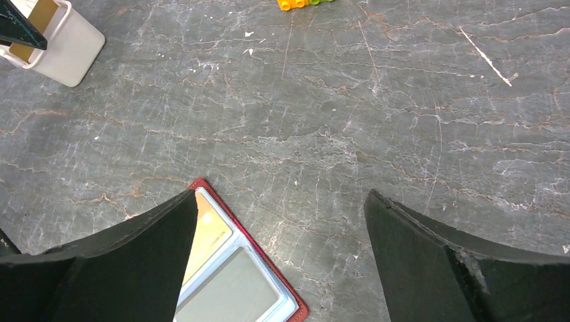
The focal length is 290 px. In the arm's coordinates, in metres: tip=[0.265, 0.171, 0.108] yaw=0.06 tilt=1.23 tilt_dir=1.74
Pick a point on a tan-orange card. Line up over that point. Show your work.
Tan-orange card: pixel (212, 234)
Spot straight below the gripper: (320, 219)
Gap right in the picture: about -0.096 m
Gap up in the picture: about -0.010 m
Picture right, in the arm's axes = (cos(yaw), sin(yaw)) = (cos(0.06), sin(0.06)) = (0.998, 0.060)
Picture up, in the arm's axes = (-sin(yaw), cos(yaw)) = (-0.060, 0.998)
Move = gap right * picture right + gap up * picture up = -0.096 * (0.998, 0.060) + (-0.010) * (-0.060, 0.998) = (-0.095, -0.016) m
Goal = tip + move = (0.265, 0.171) + (-0.095, -0.016) = (0.170, 0.155) m
Length of the move = sqrt((-0.095)^2 + (-0.016)^2) = 0.096 m
Lined up already (within 0.02 m)? 0.096 >= 0.02, so no
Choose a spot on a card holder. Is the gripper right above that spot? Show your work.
Card holder: pixel (236, 288)
Spot straight below the gripper: (320, 219)
Gap right in the picture: about -0.070 m
Gap up in the picture: about -0.054 m
Picture right, in the arm's axes = (cos(yaw), sin(yaw)) = (cos(0.06), sin(0.06)) = (0.998, 0.060)
Picture up, in the arm's axes = (-sin(yaw), cos(yaw)) = (-0.060, 0.998)
Move = gap right * picture right + gap up * picture up = -0.070 * (0.998, 0.060) + (-0.054) * (-0.060, 0.998) = (-0.067, -0.058) m
Goal = tip + move = (0.265, 0.171) + (-0.067, -0.058) = (0.198, 0.113) m
Length of the move = sqrt((-0.067)^2 + (-0.058)^2) = 0.089 m
Lined up (within 0.02 m)? 0.089 >= 0.02, so no
